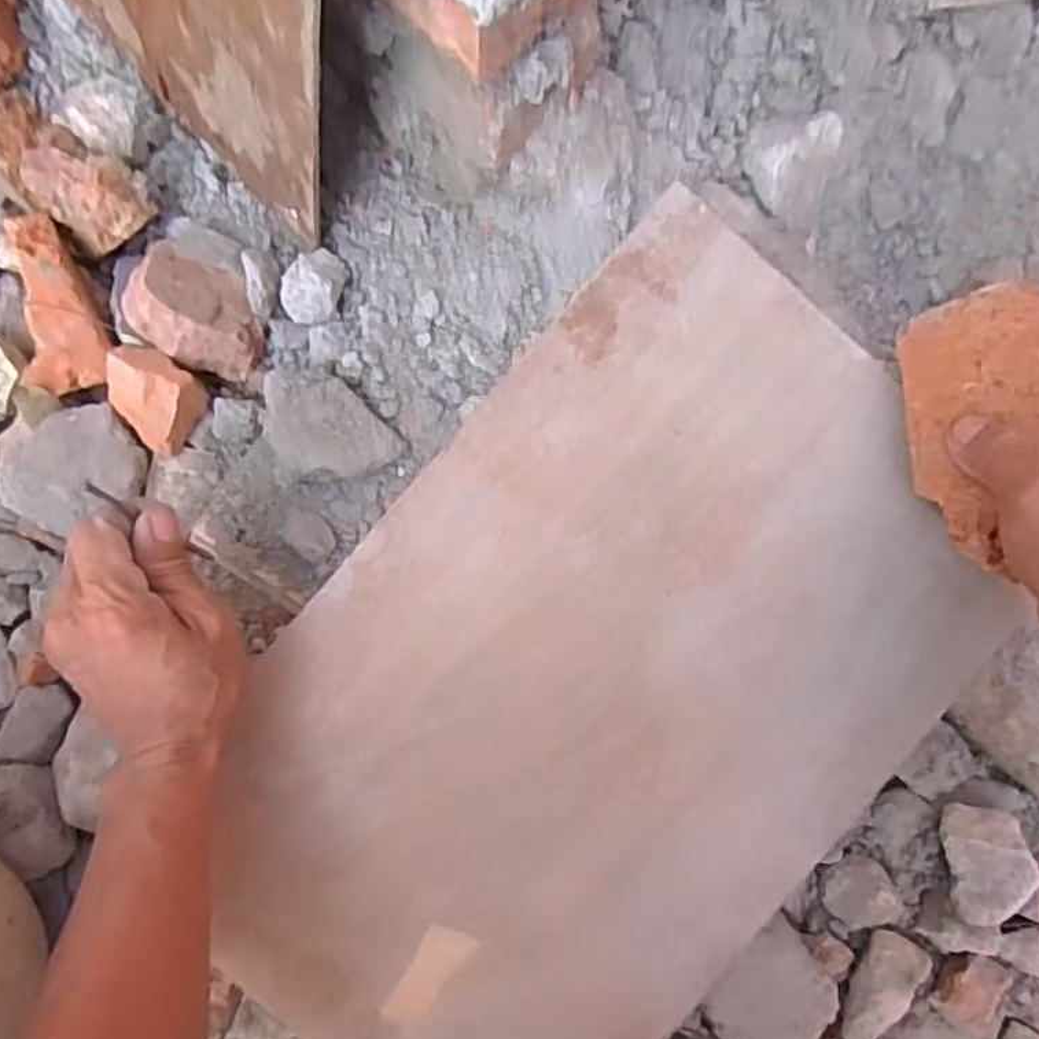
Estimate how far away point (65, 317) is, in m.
0.441
